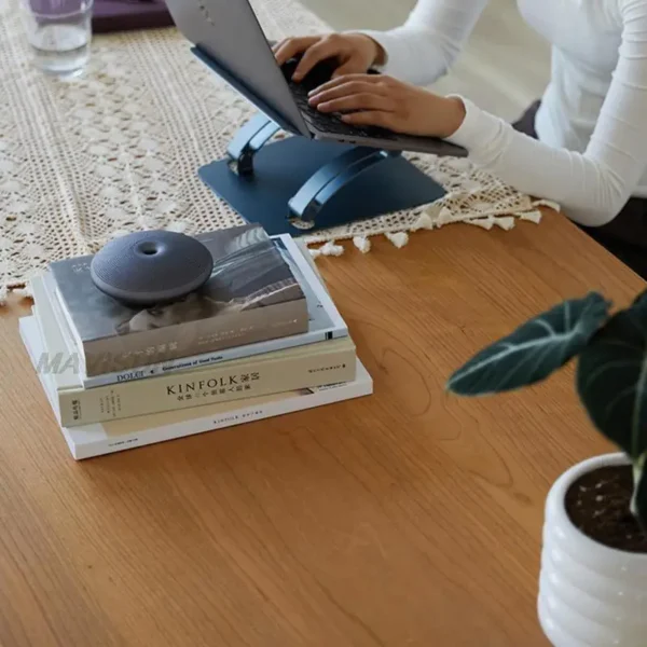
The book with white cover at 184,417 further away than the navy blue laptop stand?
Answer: No
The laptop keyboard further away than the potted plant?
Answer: Yes
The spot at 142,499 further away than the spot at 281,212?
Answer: No
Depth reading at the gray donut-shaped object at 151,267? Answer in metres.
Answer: 1.46
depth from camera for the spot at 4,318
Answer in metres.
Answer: 1.60
